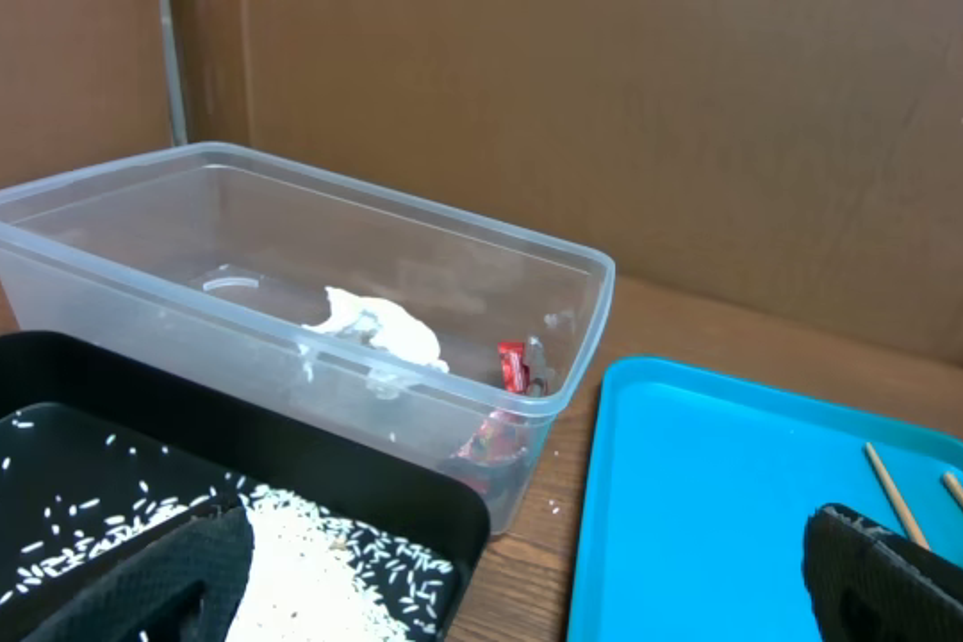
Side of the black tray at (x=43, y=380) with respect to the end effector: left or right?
Left for the black tray.
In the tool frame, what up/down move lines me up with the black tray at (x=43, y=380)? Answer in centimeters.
It's 8.8 centimetres down.
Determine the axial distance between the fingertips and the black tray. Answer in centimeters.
Looks like 18.7 centimetres.
